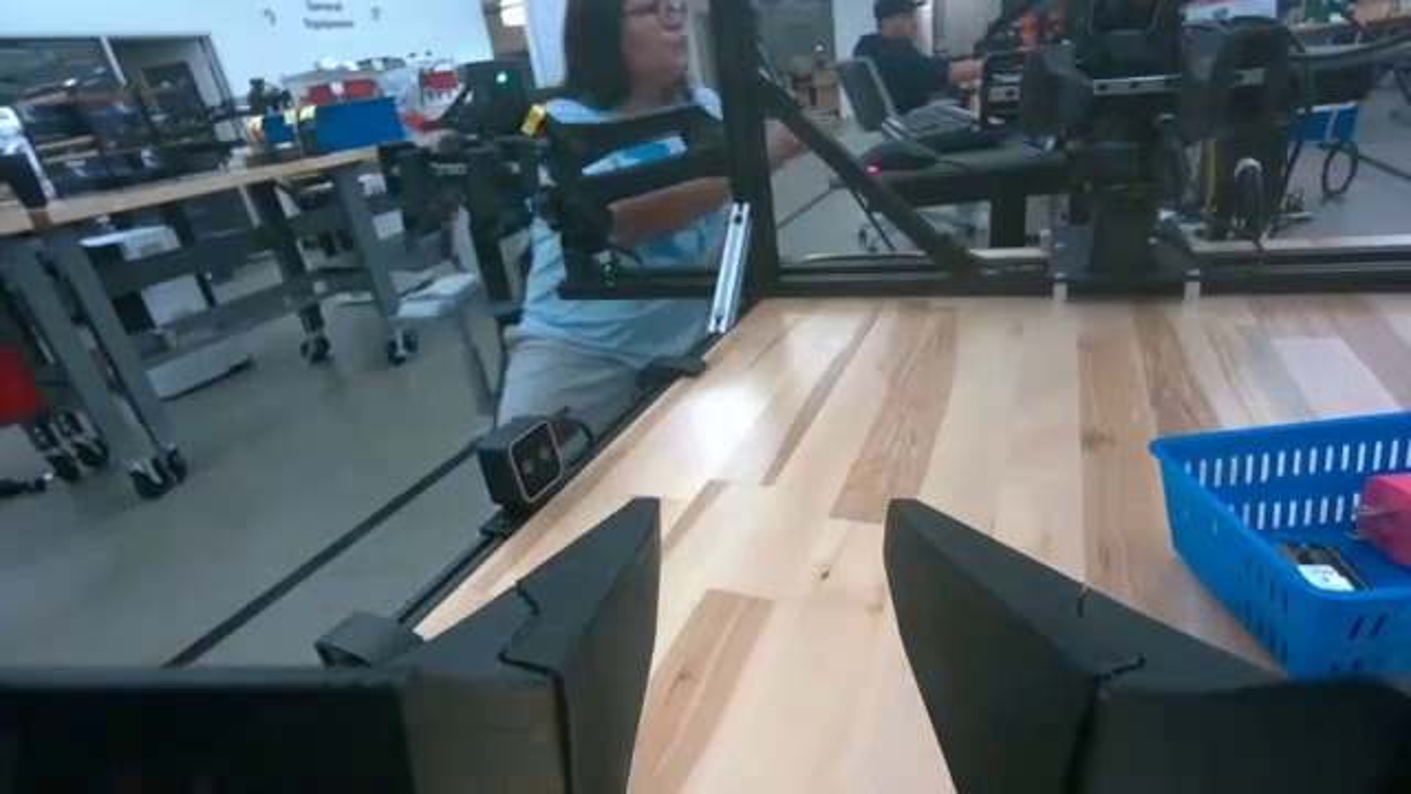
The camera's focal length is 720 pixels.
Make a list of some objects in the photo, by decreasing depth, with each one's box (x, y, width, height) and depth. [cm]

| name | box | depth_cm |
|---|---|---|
| blue plastic bin | [262, 97, 146, 57] | 312.9 |
| wooden workbench | [0, 148, 377, 88] | 240.5 |
| small black electronic device | [860, 139, 77, 33] | 111.4 |
| small black electronic device | [478, 417, 86, 95] | 45.5 |
| blue plastic basket | [1151, 412, 260, 265] | 34.1 |
| wooden workbench | [419, 298, 992, 496] | 32.2 |

